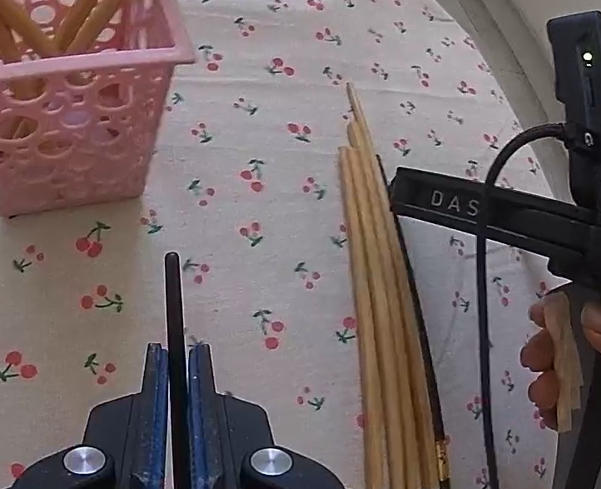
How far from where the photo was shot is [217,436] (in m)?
0.081

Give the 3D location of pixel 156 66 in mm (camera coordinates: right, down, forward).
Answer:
(-41, -53, 142)

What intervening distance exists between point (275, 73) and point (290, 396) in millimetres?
179

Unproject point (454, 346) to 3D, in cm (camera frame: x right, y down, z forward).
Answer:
(8.4, 5.4, 26.4)

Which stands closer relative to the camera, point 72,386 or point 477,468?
point 72,386

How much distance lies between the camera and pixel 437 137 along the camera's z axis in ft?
1.049

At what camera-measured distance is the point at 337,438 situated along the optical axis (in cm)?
22.2

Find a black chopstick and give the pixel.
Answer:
(181, 485)

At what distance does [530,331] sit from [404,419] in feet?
0.367

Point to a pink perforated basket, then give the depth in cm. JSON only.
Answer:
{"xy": [64, 127], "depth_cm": 16.0}

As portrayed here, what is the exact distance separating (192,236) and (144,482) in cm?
17.0

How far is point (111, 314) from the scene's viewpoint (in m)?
0.204

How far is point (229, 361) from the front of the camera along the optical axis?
0.709 feet

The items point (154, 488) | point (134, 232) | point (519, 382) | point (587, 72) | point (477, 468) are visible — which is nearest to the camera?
point (154, 488)

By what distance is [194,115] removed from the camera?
25.8 centimetres

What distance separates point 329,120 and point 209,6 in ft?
0.327

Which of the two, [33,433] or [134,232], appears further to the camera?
[134,232]

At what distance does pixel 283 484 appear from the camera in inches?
2.78

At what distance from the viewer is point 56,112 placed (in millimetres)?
151
